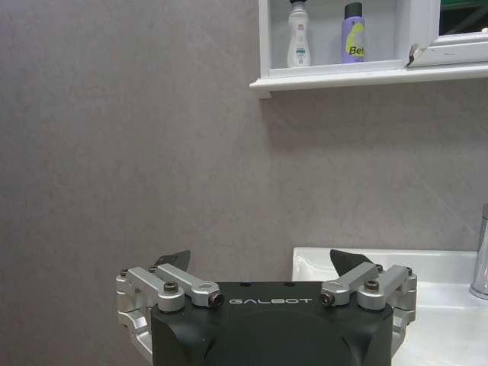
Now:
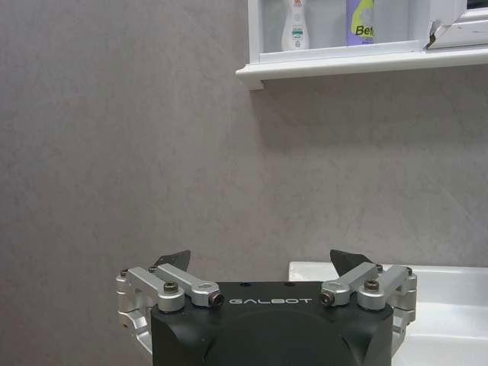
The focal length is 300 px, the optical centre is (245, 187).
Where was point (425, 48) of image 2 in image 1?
[405, 66]
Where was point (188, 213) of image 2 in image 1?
[204, 206]
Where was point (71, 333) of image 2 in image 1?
[97, 314]
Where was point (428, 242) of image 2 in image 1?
[413, 229]
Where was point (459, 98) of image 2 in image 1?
[437, 107]
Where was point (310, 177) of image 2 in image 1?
[311, 174]
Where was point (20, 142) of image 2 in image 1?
[55, 143]
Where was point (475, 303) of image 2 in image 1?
[452, 281]
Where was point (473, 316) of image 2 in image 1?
[450, 291]
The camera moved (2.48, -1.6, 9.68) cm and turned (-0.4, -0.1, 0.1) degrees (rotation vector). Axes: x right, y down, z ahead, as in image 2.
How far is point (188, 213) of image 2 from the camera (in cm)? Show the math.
In image 1: (204, 206)
Lens distortion: small
Without the rotation = (204, 206) rotated by (0.4, 0.1, -0.1) degrees = (205, 204)
Disparity in x = 205 - 188 = 17 px
Pixels from centre = 205 - 245 = -40 px
Depth = (focal length * move right - pixels from centre * move ahead) / disparity = (300 * 2.48 - (-40) * 9.68) / 17 = (744 - (-387.2)) / 17 = 1131.2 / 17 = 66.5 cm
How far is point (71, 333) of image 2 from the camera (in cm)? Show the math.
In image 1: (97, 314)
Lens distortion: small
Without the rotation = (97, 314) rotated by (0.4, 0.1, -0.1) degrees = (98, 312)
Disparity in x = 98 - 71 = 27 px
Pixels from centre = 98 - 245 = -147 px
Depth = (focal length * move right - pixels from centre * move ahead) / disparity = (300 * 2.48 - (-147) * 9.68) / 27 = (744 - (-1422.96)) / 27 = 2166.96 / 27 = 80.3 cm
